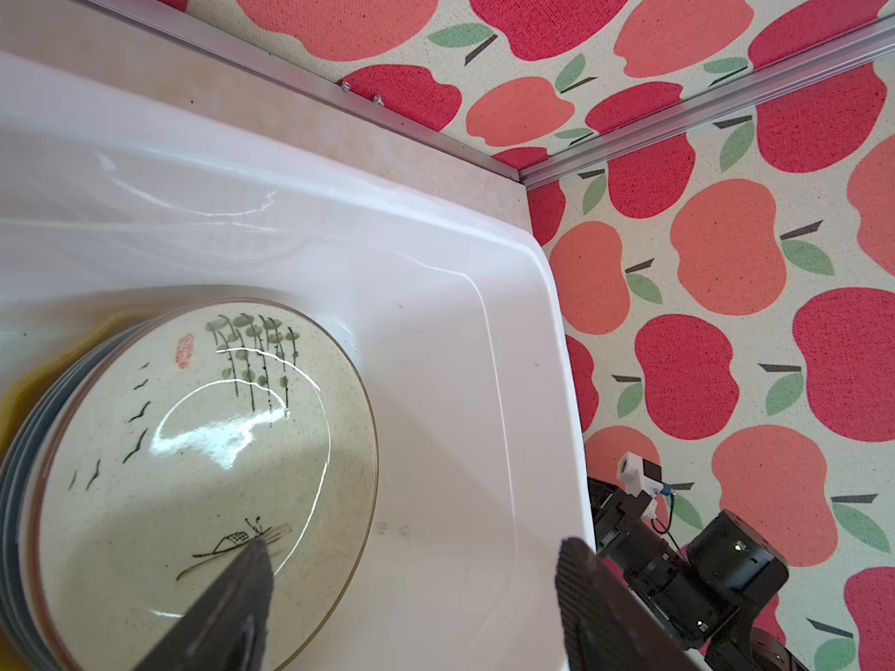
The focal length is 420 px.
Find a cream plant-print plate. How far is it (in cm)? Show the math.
Position in the image: (214, 446)
Edges: (30, 509), (376, 477)
Apparent size = √((376 − 30)² + (509 − 477)²) = 347 px
Real size ≈ 16.9 cm
Depth = focal length × real size ÷ apparent size = 420 × 16.9 ÷ 347 = 20.5 cm
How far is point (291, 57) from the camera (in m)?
0.39
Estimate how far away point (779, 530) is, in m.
0.61
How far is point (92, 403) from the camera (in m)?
0.17
